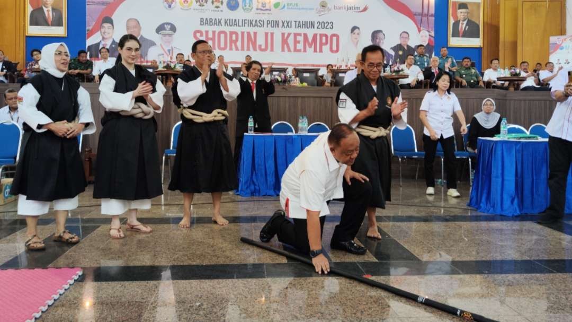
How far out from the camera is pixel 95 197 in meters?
3.37

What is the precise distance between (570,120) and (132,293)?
12.5 feet

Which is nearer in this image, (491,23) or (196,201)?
(196,201)

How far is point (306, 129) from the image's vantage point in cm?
605

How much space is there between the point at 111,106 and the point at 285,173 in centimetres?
135

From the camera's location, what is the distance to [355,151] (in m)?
2.53

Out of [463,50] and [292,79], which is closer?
[292,79]

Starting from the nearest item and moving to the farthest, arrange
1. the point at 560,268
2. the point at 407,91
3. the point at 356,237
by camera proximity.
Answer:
the point at 560,268 → the point at 356,237 → the point at 407,91

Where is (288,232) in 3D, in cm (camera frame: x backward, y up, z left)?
(-304, -47, -2)

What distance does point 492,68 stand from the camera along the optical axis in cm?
1076

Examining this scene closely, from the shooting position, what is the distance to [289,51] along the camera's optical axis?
38.9 ft

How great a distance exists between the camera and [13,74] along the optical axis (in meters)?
8.45

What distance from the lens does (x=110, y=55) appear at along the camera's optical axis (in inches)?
448

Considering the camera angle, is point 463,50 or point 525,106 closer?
point 525,106

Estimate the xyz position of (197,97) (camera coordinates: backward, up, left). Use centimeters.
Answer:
(-363, 49, 70)

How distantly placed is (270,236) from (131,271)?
3.26 feet

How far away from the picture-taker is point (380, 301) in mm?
2221

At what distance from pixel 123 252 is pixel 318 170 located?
1464 millimetres

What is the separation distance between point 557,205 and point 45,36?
1206 centimetres

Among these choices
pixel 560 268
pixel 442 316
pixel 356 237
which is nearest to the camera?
pixel 442 316

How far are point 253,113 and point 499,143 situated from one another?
293 cm

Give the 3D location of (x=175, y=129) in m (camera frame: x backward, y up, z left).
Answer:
(-6.48, 0.44, 1.55)

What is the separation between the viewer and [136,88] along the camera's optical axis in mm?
3404
